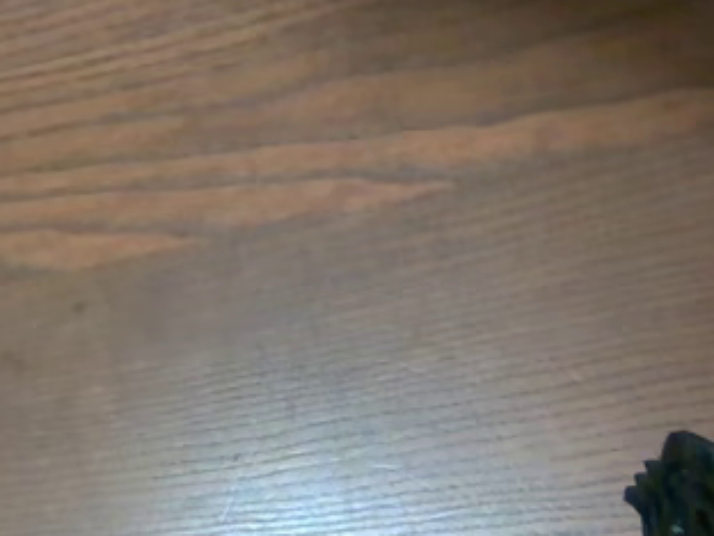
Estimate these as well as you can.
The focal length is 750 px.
how far apart the surface at (85, 188) and the surface at (488, 250)
A rough figure will do.
Roughly 17 centimetres in a straight line.
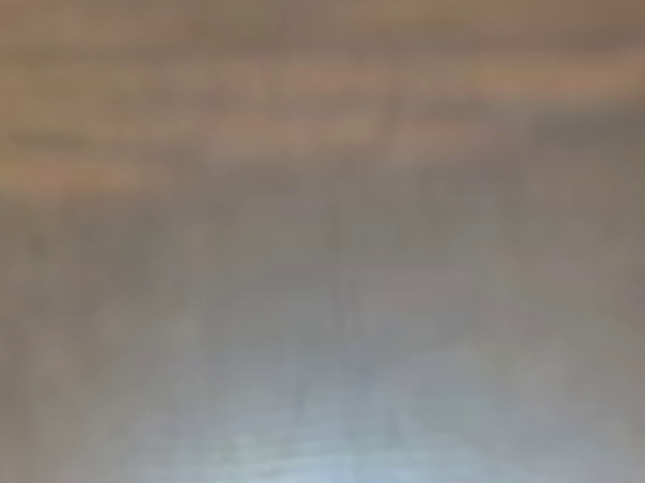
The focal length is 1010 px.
how far apart the surface at (331, 269) and the surface at (194, 319)
A rough figure will do.
Roughly 5 centimetres in a straight line.
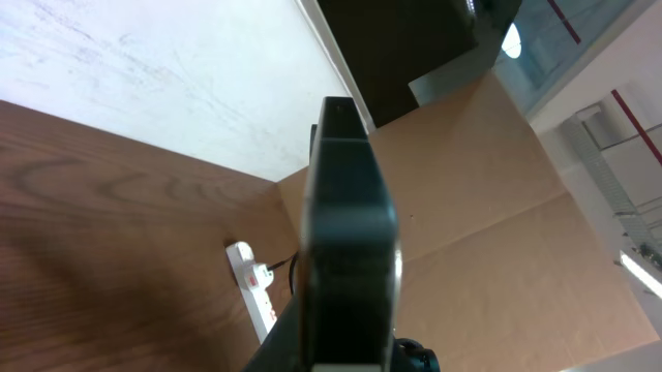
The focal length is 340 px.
how far apart the surface at (499, 330) and the surface at (401, 55)
A rough figure will do.
Roughly 78 centimetres in a straight line.
